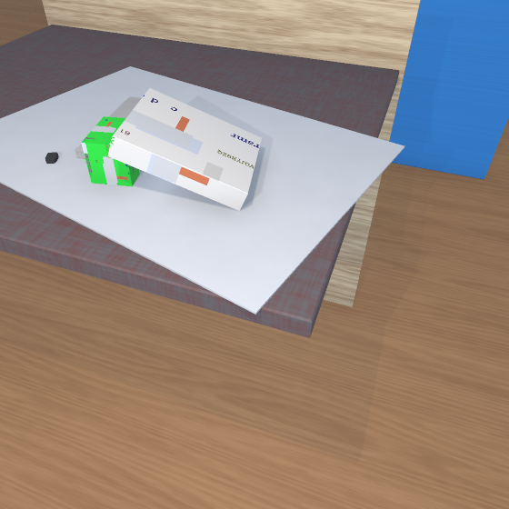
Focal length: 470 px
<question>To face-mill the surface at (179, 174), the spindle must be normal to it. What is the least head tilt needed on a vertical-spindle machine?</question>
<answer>90 deg</answer>
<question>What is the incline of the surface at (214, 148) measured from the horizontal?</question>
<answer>22 deg</answer>
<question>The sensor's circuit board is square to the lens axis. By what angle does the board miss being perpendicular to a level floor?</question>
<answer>41 deg</answer>
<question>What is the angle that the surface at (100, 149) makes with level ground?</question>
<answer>90 deg</answer>
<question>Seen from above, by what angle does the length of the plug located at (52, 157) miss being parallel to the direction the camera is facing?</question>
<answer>6 deg</answer>
